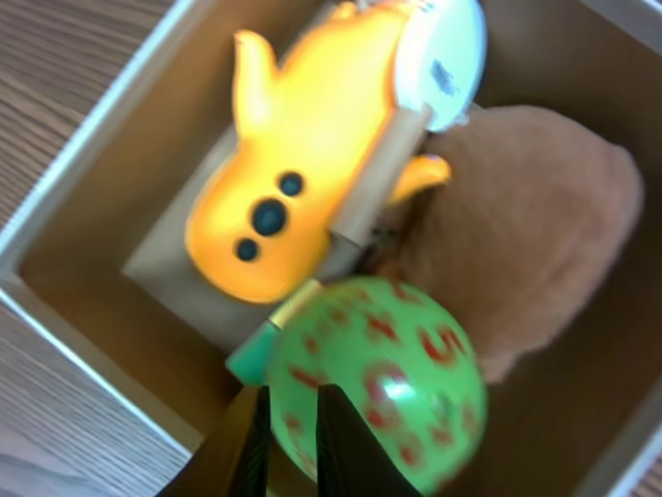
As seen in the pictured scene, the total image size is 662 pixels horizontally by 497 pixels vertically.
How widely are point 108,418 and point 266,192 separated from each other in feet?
0.511

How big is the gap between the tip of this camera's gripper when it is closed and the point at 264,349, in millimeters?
79

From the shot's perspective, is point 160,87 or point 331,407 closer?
point 331,407

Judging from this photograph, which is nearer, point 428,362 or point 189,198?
point 428,362

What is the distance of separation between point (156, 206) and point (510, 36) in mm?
168

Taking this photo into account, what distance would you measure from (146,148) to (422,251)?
0.110m

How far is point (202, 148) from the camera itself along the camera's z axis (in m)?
0.215

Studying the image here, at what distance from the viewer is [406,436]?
114 millimetres

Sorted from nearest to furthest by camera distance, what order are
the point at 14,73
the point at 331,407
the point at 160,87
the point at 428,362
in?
the point at 331,407, the point at 428,362, the point at 160,87, the point at 14,73

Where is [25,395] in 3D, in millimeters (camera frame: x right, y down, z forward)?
(-162, 78, 220)

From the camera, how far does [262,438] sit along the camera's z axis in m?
0.083

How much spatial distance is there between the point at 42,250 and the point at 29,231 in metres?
0.013

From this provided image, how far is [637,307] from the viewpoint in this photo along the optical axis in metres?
0.171

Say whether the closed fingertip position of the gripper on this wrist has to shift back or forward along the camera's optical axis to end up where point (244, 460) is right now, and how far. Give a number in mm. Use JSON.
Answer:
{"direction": "back", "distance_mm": 28}

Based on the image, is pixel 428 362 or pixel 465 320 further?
pixel 465 320

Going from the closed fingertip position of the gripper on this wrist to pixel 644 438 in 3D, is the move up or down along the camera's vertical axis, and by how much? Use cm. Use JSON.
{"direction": "down", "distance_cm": 1.9}

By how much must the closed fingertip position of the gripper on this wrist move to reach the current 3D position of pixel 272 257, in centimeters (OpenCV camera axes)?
(-1.1, -3.1, 6.9)

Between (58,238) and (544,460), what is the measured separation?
0.603ft

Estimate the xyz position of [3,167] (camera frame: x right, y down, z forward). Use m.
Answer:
(-0.178, -0.044, 0.225)

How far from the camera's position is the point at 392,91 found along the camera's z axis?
17.3 cm

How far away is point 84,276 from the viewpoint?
18.3 centimetres

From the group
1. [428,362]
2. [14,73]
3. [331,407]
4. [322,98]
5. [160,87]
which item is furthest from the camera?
[14,73]

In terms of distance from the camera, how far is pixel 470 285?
0.153 meters

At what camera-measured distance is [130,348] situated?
154 mm

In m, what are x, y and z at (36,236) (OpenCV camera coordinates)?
(-0.094, -0.004, 0.134)

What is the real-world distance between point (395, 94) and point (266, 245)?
0.246ft

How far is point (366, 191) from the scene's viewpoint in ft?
0.550
